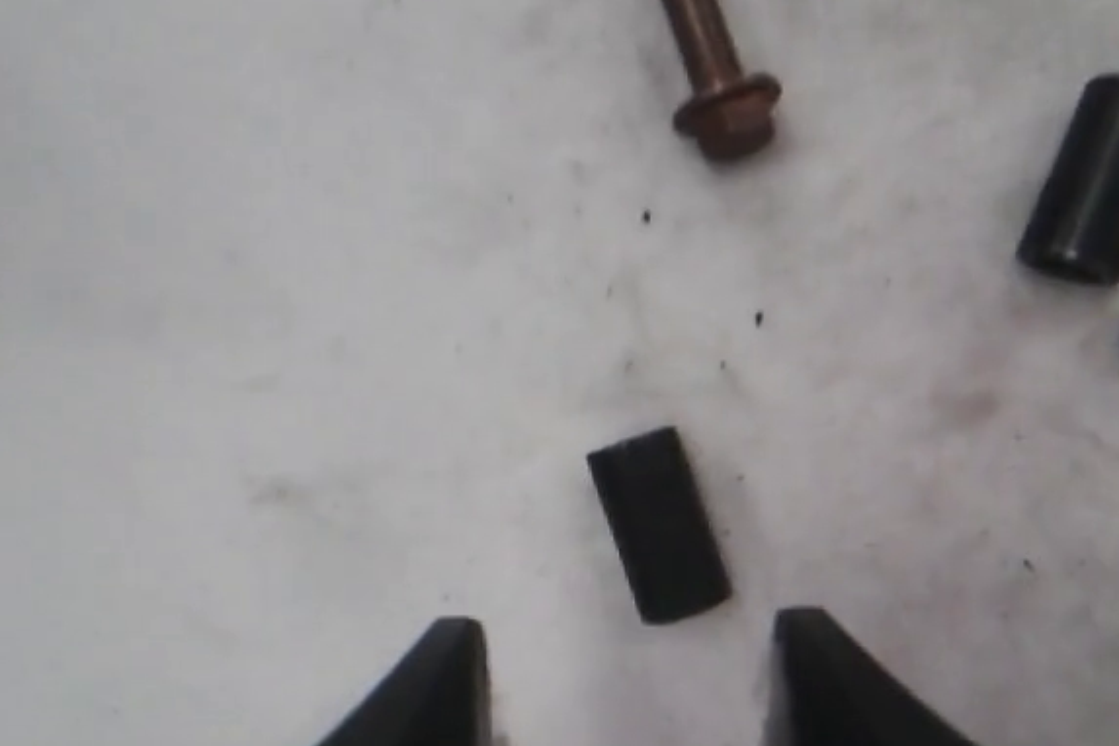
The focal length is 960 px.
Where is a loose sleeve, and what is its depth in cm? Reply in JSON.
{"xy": [661, 520], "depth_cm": 17.1}
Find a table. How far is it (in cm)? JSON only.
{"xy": [276, 282], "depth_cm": 19.5}
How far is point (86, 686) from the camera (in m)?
0.200
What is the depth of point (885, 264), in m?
0.181
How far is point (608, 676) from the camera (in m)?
0.188
